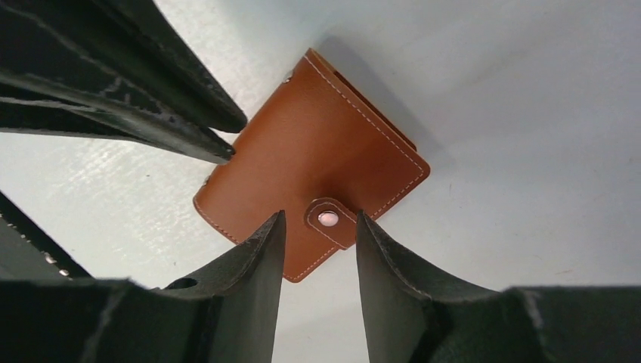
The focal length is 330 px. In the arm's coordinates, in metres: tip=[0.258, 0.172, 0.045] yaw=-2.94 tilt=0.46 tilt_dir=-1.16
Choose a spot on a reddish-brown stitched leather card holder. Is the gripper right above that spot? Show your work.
Reddish-brown stitched leather card holder: pixel (326, 162)
Spot straight below the gripper: (322, 207)
Gap right in the image ≈ 0.001 m
Gap up in the image ≈ 0.022 m
Image right, in the arm's axes = (cos(yaw), sin(yaw)) = (cos(-2.94), sin(-2.94)) = (-0.980, -0.200)
Image up, in the arm's axes = (-sin(yaw), cos(yaw)) = (0.200, -0.980)
Move = gap right × image right + gap up × image up = 0.001 × (-0.980, -0.200) + 0.022 × (0.200, -0.980) = (0.003, -0.022) m
Target = tip + move = (0.258, 0.172) + (0.003, -0.022) = (0.261, 0.150) m
Distance to move = √(0.003² + (-0.022)²) = 0.022 m
Lined up (within 0.02 m)? 0.022 ≥ 0.02, so no
